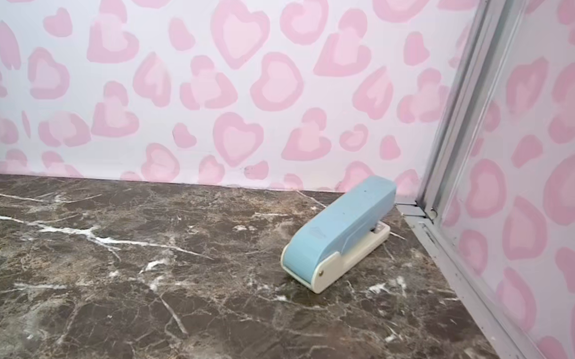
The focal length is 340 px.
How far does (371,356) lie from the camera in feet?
0.86

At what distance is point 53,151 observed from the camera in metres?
0.46

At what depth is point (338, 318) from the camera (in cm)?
29.2

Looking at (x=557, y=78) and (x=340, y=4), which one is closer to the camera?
(x=557, y=78)

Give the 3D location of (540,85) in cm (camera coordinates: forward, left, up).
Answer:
(39.7, -26.0, 8.9)

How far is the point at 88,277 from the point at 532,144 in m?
0.47

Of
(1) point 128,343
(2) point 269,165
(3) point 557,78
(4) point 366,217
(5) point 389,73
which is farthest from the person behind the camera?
(2) point 269,165

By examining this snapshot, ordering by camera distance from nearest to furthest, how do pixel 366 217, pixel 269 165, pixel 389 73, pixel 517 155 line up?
pixel 366 217, pixel 517 155, pixel 389 73, pixel 269 165

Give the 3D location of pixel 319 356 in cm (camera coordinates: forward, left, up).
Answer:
(25.5, -2.3, -12.7)

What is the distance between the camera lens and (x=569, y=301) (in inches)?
13.52

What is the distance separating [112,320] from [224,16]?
34.8cm

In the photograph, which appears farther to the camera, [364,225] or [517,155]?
[517,155]

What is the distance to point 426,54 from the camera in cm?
46.9

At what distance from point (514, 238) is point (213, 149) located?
0.38 meters

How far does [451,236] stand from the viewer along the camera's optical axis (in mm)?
510

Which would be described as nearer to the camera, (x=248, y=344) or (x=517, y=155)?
(x=248, y=344)

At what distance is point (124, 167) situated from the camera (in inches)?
19.03

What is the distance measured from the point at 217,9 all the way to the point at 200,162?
0.627ft

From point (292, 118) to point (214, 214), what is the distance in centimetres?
17.2

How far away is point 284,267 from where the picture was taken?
0.32 m

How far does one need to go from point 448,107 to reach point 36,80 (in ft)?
1.83

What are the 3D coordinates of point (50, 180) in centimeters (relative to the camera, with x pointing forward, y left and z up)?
(42.3, 32.5, -0.1)

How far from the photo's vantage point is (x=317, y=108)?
1.579ft
